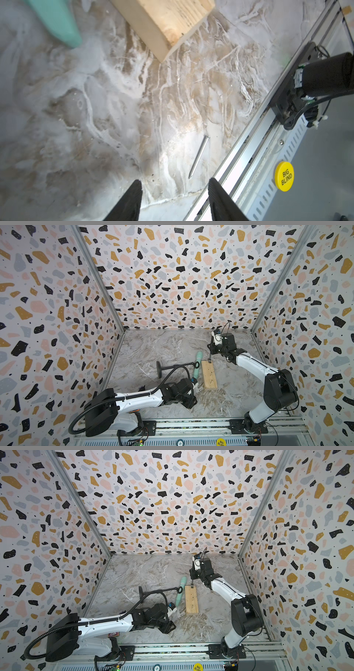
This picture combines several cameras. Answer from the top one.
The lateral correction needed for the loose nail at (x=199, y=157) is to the right.
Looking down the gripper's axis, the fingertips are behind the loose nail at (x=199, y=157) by 6.4 cm.
